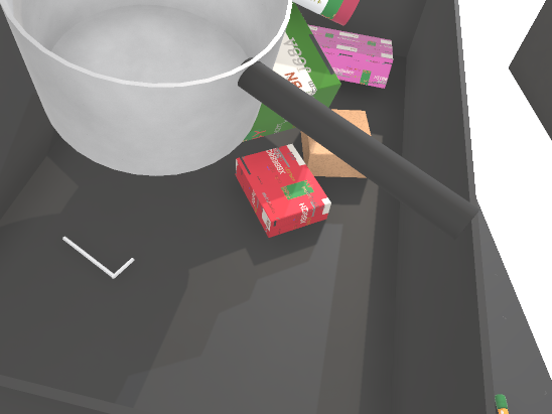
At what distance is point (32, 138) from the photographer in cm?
48.3

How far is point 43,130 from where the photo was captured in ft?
1.639

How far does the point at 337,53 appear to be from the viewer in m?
0.598

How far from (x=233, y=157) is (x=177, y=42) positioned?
14.3 cm

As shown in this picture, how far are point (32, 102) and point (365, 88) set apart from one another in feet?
1.343

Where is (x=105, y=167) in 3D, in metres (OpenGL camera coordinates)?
(-0.187, 0.043, -0.513)

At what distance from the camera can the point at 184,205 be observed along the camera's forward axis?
0.490 meters

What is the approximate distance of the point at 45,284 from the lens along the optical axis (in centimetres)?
42.1

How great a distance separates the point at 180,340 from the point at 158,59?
0.834 feet

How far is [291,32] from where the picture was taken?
492mm

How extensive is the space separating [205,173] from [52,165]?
0.166m

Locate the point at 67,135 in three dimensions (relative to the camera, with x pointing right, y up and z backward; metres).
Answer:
(-0.163, 0.056, -0.366)

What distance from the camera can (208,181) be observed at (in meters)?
0.514

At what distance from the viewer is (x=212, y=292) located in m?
0.431

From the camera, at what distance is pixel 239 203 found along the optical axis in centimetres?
49.8

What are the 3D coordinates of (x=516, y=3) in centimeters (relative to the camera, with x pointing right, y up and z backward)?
(112.5, 95.3, -222.4)
